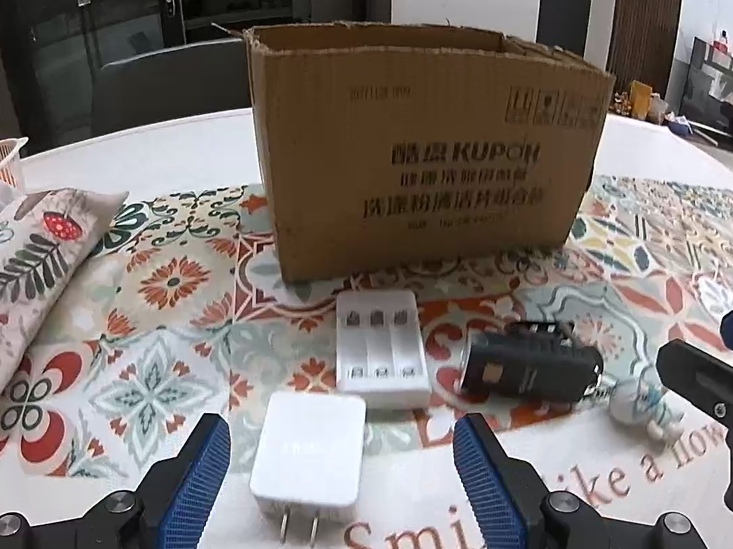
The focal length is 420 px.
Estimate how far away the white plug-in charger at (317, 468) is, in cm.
16.9
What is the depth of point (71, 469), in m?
0.174
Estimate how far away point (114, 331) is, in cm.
24.6
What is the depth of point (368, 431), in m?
0.197
